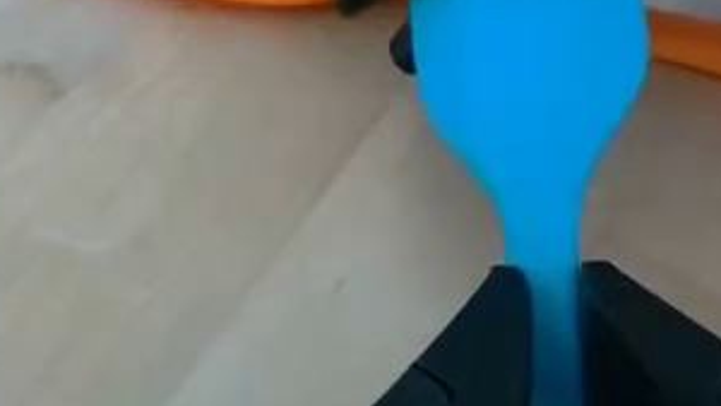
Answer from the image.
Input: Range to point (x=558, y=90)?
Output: Roughly 10.5 centimetres.
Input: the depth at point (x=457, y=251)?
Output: Its depth is about 12.9 centimetres.
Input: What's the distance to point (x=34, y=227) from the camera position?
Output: Its depth is about 12.4 centimetres.
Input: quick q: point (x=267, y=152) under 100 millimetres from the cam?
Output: nope
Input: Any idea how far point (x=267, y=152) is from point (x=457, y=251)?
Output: Around 3.6 centimetres.
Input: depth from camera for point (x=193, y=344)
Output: Looks like 11.8 centimetres.
